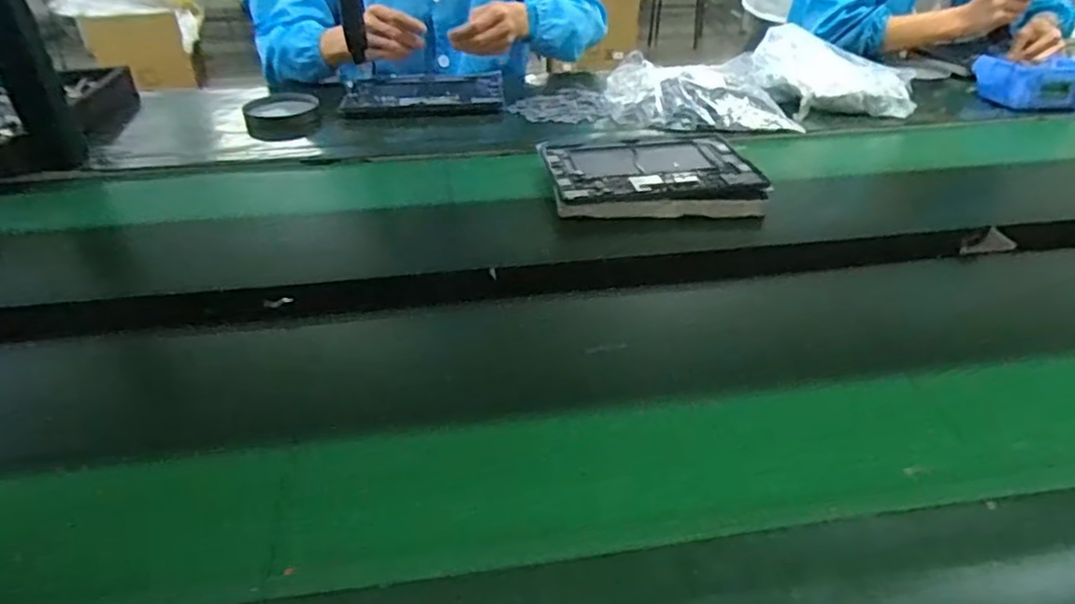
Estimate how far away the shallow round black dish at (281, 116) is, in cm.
99.7
